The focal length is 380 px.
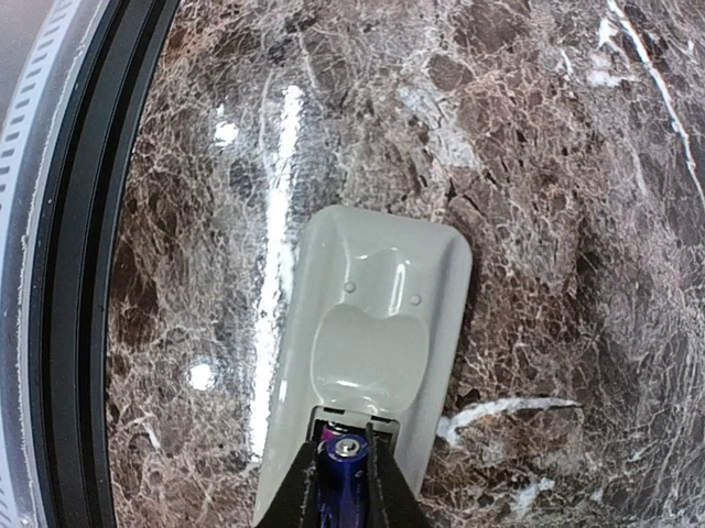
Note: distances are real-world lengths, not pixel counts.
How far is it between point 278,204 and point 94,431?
0.130 m

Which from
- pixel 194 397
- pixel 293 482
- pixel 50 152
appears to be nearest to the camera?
pixel 293 482

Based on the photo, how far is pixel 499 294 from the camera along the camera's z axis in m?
0.114

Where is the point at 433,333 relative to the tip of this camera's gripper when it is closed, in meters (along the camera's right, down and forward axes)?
(0.024, -0.033, 0.006)

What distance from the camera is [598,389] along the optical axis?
0.344 feet

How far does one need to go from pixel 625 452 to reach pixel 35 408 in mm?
262

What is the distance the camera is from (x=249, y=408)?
0.401 ft

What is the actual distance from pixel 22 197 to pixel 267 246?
148 mm

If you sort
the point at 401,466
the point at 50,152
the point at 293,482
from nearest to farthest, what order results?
the point at 293,482 → the point at 401,466 → the point at 50,152

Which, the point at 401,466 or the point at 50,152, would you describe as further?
the point at 50,152

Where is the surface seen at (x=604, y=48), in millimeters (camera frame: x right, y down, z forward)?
(111, -91, 114)

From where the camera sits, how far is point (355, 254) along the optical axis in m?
0.102

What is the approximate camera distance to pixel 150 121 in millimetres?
141

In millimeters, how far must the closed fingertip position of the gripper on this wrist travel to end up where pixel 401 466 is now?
17

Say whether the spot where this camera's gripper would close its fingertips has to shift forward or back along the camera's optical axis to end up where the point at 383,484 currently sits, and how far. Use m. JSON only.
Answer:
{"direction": "back", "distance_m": 0.024}

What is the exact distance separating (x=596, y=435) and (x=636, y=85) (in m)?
0.139

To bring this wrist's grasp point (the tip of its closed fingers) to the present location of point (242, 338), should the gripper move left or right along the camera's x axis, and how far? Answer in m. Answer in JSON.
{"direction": "left", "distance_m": 0.034}

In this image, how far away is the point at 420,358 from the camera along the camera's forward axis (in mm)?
97

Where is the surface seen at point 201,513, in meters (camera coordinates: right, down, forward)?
(-0.056, 0.099, 0.121)

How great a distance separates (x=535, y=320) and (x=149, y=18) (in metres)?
0.222

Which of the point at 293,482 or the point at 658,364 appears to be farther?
the point at 658,364

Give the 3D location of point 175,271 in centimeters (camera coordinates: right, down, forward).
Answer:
(-6.2, 0.2, 13.1)

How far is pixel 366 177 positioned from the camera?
124 mm

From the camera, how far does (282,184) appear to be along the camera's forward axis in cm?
12.8

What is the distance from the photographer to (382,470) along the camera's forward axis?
75 millimetres

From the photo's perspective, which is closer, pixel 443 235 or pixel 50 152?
pixel 443 235

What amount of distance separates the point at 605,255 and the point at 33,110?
0.937 ft
